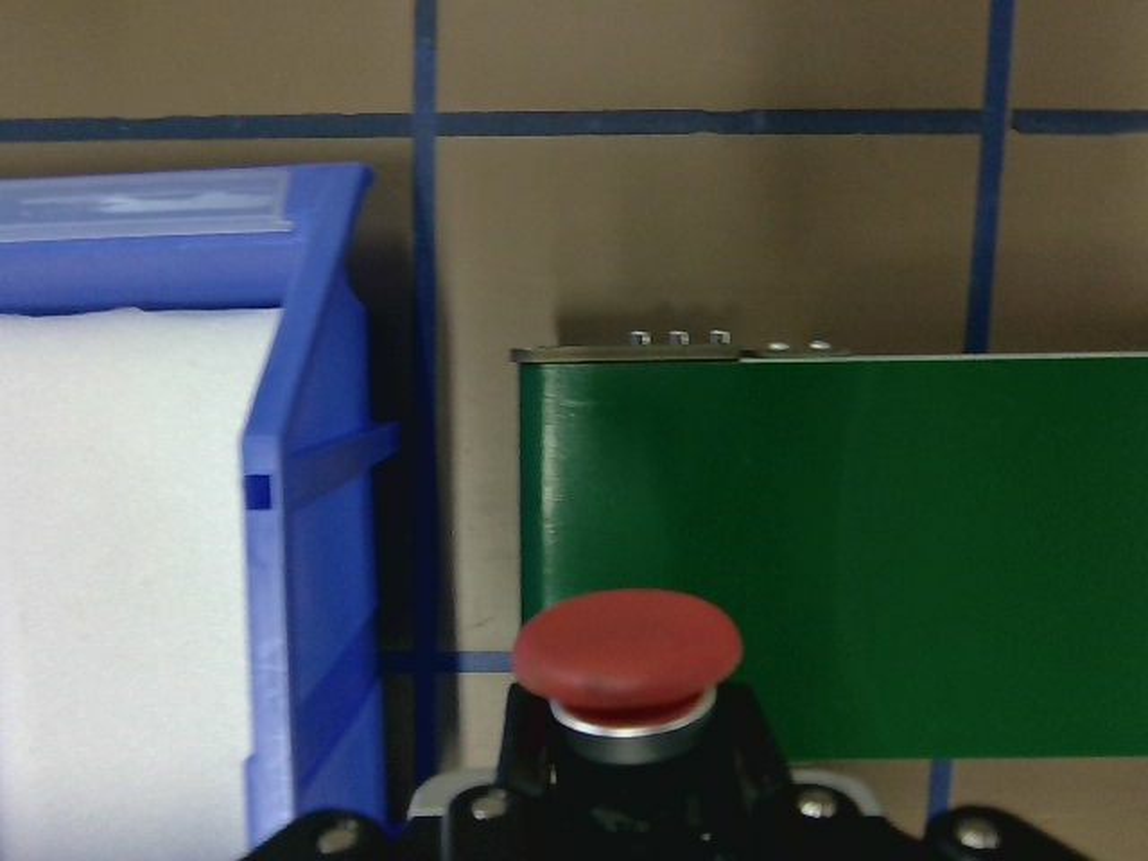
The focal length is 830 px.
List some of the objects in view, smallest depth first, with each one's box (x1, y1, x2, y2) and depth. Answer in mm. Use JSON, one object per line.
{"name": "blue plastic bin", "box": [0, 165, 398, 843], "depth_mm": 298}
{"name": "white foam sheet", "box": [0, 309, 278, 861], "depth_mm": 361}

